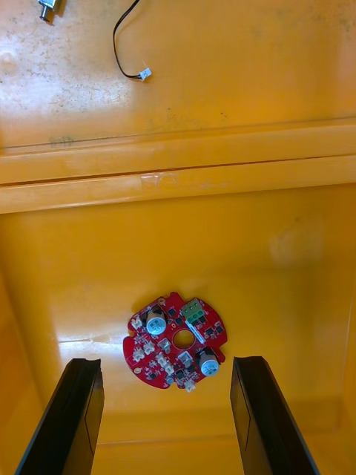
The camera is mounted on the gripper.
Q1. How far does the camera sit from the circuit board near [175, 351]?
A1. 25.6 cm

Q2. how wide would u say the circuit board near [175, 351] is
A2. 9.0 cm

